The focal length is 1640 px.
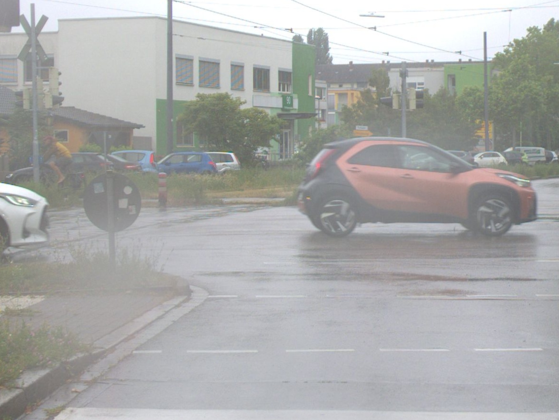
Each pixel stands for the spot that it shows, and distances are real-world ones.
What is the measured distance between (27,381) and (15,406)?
0.53 m

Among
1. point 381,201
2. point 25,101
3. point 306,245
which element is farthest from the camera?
point 381,201

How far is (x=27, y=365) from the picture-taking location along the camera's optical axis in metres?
9.62

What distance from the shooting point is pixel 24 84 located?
9044mm

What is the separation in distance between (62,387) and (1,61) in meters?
1.91

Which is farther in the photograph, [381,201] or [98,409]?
[381,201]

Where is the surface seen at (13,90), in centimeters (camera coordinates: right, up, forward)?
(-146, 65, 902)

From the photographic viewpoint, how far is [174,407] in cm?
917

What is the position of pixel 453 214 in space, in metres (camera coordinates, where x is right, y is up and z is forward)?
(2.70, -0.07, 25.43)

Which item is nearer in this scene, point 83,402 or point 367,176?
point 83,402

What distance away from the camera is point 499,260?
20651 mm

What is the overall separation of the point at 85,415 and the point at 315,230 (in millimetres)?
16051

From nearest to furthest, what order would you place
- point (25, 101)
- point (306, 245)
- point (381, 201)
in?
1. point (25, 101)
2. point (306, 245)
3. point (381, 201)

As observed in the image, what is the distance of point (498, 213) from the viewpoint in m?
25.3

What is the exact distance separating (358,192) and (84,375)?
15.0 metres

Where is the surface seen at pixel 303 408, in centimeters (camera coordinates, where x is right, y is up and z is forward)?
(14, -114, 947)

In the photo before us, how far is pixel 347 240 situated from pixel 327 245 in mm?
943

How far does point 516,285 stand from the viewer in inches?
680

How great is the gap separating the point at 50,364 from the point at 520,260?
11.6 meters

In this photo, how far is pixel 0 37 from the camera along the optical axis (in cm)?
899

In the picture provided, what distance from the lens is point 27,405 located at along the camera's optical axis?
903cm

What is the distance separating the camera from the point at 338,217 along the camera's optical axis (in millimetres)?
25183

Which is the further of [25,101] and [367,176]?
[367,176]
